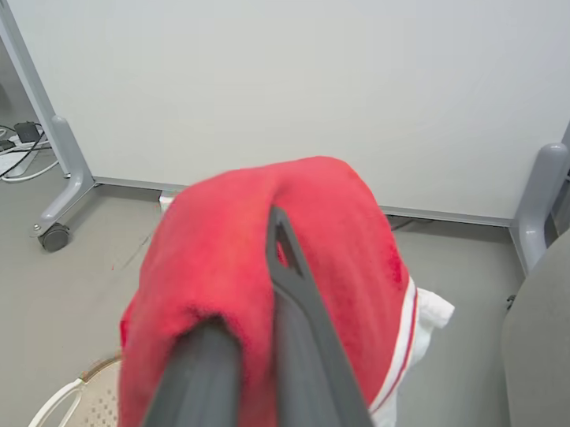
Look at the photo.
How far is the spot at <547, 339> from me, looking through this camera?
about 37.4 cm

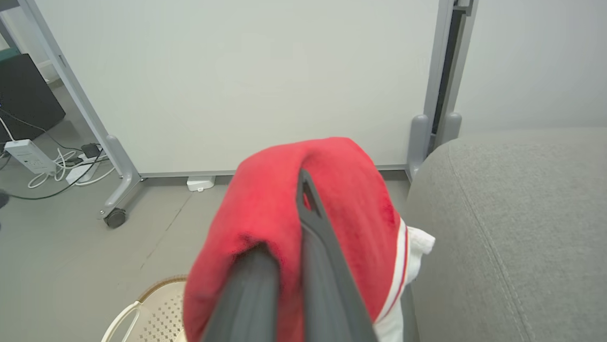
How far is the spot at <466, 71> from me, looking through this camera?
about 60.6 cm

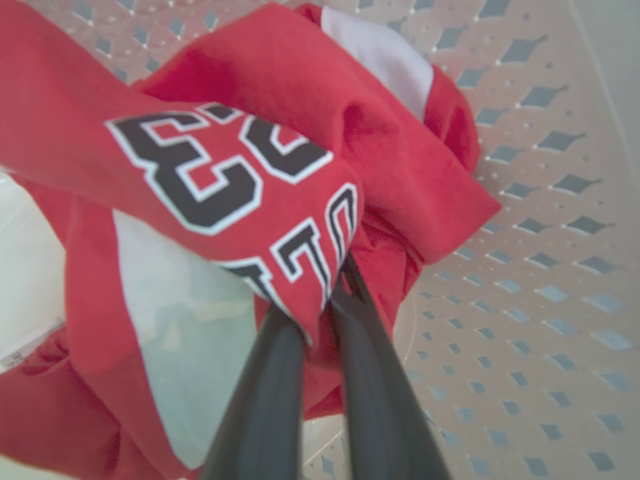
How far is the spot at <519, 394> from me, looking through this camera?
about 10.8 cm

